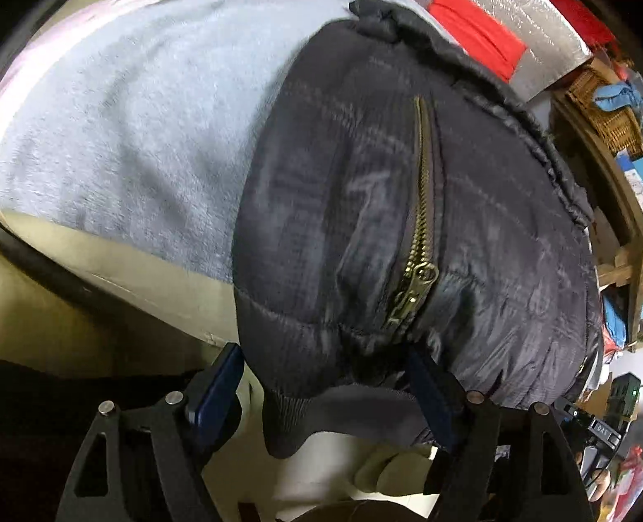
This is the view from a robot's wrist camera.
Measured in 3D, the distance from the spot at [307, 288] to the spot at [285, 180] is 4cm.
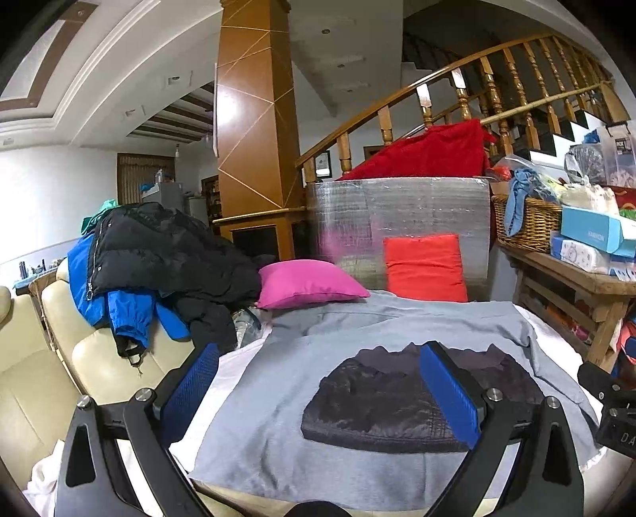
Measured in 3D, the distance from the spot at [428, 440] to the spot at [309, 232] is 117cm.
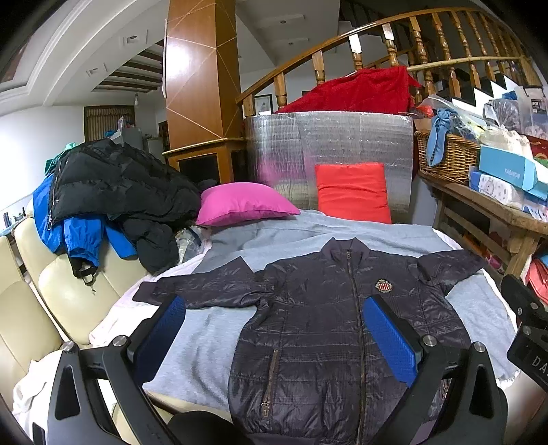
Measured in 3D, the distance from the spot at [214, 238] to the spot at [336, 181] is 71cm.
